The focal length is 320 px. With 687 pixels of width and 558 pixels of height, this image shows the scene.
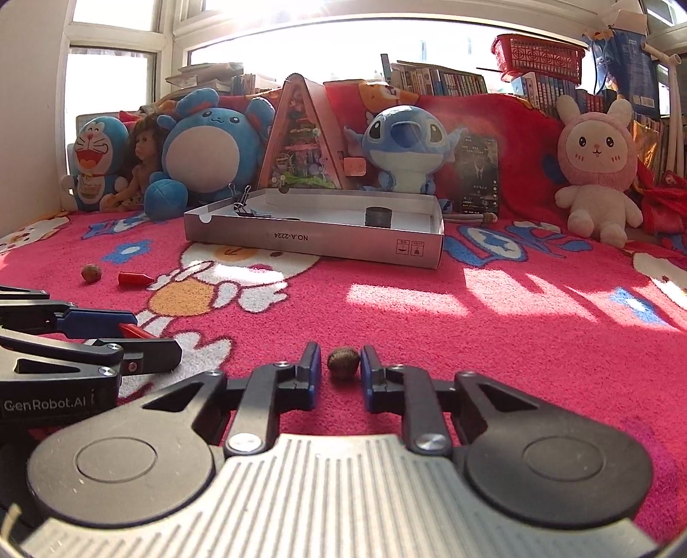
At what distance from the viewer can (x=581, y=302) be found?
227mm

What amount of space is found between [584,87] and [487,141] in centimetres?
32.0

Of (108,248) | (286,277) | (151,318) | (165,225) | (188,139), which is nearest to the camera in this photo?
(151,318)

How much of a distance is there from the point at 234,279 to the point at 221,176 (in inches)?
13.50

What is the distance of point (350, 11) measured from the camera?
0.660 m

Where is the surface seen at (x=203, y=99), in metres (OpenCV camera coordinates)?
(-0.263, -0.335, 0.511)

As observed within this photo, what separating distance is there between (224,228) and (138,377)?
0.741 feet

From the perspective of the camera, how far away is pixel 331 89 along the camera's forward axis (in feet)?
1.904

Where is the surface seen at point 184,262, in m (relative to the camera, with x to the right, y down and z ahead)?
(-0.162, -0.012, 0.307)

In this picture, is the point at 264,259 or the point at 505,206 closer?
the point at 264,259

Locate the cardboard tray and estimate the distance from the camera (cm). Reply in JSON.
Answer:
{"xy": [314, 240], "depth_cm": 32.1}

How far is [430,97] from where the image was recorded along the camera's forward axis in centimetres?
55.7

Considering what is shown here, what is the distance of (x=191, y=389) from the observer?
7.9cm

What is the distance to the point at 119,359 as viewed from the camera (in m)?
0.109

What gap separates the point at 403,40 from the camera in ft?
2.239

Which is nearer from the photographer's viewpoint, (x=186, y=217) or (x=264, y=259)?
(x=264, y=259)

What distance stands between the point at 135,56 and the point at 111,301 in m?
0.981

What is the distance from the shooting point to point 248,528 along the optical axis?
0.034 m
